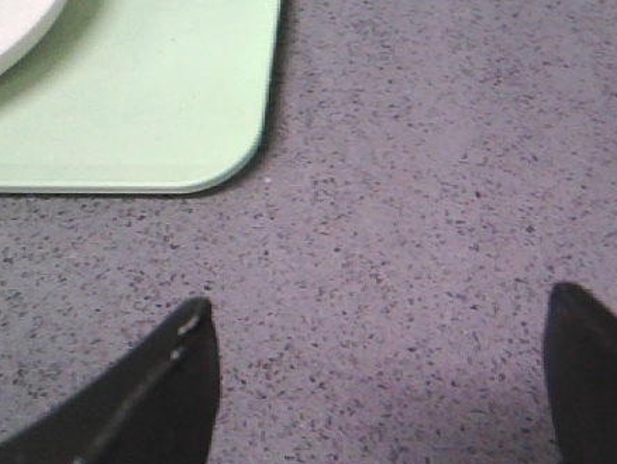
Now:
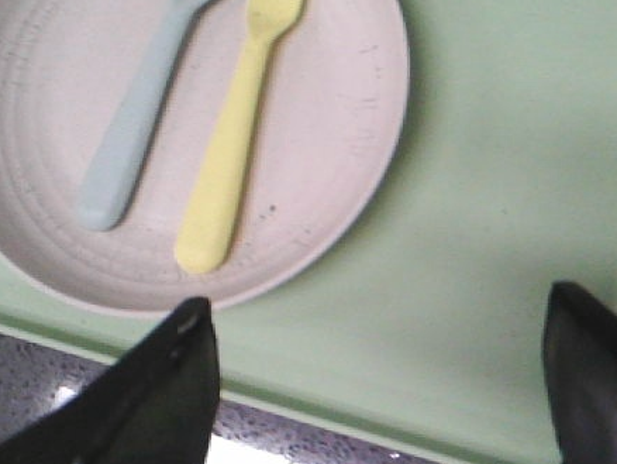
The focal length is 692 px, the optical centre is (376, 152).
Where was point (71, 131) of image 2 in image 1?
out of view
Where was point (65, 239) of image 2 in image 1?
out of view
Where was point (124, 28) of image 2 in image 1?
out of view
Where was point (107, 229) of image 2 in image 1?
out of view
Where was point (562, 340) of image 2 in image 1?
on the gripper
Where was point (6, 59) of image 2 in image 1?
out of view
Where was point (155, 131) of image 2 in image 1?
out of view
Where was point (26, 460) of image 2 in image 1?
on the gripper
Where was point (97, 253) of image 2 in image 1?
out of view
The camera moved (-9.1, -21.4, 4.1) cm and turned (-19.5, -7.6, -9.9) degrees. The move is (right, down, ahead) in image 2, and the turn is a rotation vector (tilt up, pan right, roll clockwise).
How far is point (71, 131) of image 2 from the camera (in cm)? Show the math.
Match in image 1: out of view, so can't triangulate
Depth ≈ 30.7 cm
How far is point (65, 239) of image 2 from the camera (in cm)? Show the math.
Match in image 1: out of view, so can't triangulate
Depth ≈ 28.8 cm
